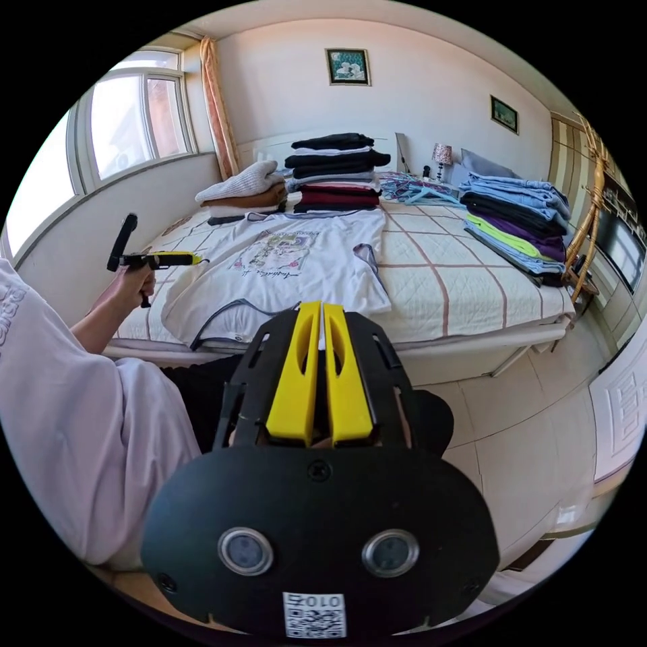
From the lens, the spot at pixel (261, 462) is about 4.6 centimeters away.
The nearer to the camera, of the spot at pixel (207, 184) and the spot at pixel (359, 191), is the spot at pixel (359, 191).
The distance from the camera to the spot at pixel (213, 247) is 50.1 centimeters.
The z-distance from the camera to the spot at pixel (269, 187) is 61.5 centimeters.
